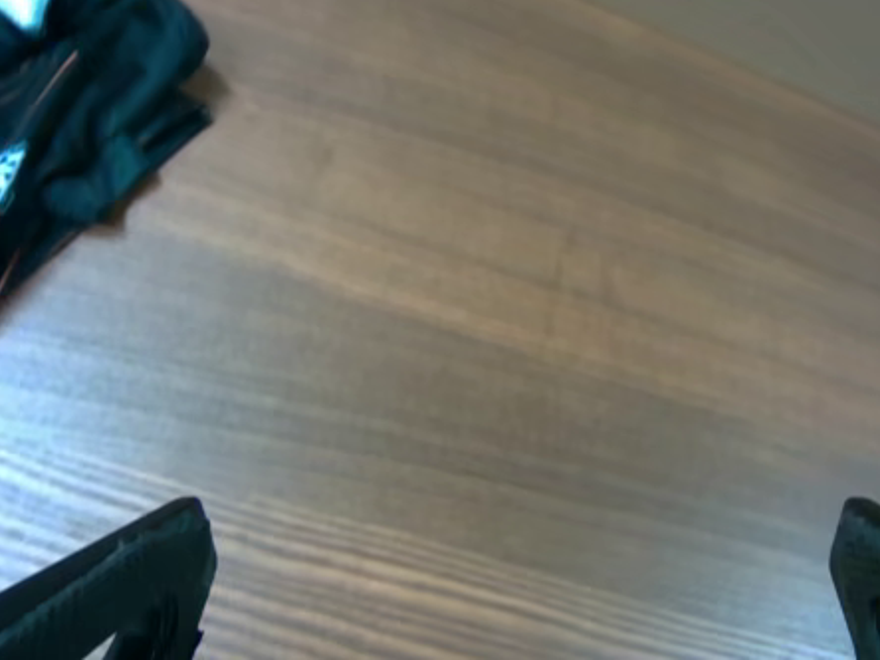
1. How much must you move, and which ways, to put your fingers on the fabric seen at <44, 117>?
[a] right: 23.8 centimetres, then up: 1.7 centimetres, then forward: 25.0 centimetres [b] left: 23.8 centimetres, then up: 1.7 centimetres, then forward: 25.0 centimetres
b
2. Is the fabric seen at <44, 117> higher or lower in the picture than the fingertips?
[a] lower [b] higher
b
